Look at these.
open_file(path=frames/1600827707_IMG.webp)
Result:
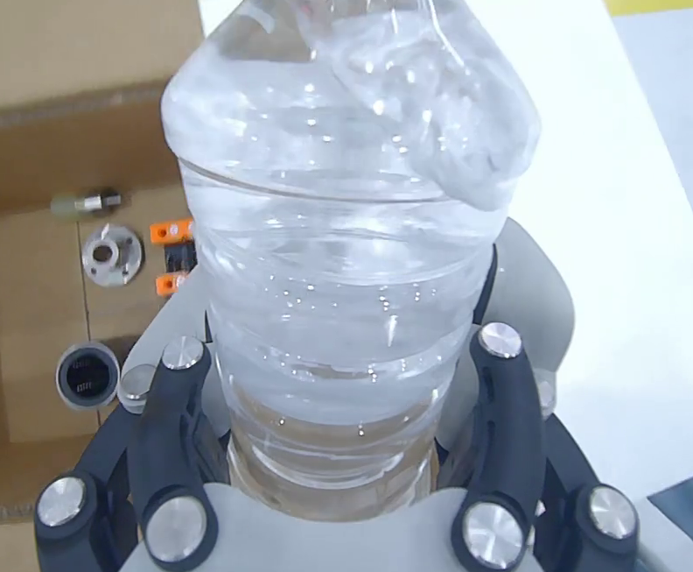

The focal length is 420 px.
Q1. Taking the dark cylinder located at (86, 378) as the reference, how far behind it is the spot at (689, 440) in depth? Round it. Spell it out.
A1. six centimetres

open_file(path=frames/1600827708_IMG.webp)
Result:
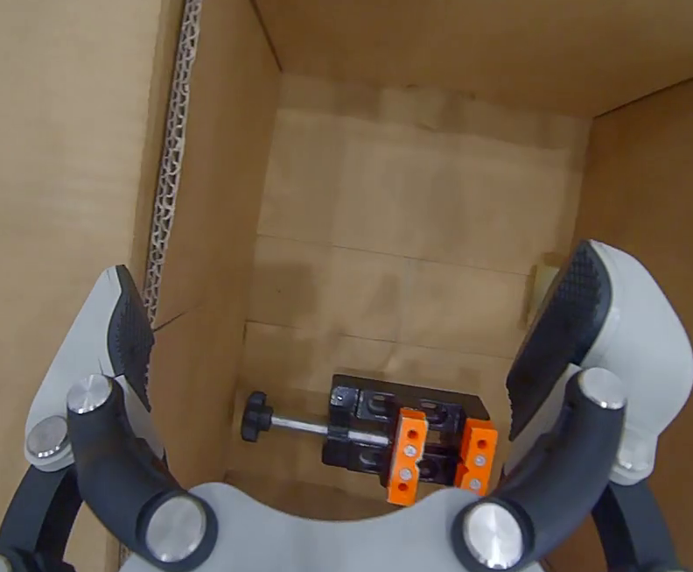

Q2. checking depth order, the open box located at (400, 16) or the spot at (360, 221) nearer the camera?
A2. the open box located at (400, 16)

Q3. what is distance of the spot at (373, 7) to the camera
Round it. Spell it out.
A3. seventeen centimetres

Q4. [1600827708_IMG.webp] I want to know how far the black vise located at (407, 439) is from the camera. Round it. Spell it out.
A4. twenty-seven centimetres

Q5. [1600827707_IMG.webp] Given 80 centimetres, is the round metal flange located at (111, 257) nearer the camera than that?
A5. yep

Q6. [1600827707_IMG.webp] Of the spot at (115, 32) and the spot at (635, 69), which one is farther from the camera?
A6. the spot at (635, 69)

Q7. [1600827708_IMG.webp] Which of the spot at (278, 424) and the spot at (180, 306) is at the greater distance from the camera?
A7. the spot at (278, 424)

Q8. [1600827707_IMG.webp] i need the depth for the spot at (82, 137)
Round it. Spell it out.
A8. twenty-seven centimetres

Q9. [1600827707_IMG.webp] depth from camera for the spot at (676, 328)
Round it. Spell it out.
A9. forty-two centimetres

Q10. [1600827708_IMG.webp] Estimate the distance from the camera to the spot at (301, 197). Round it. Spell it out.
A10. twenty-nine centimetres

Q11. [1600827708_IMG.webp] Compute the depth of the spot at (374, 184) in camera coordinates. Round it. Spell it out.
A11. twenty-nine centimetres

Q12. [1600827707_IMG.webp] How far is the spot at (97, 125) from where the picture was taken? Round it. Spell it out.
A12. twenty-five centimetres

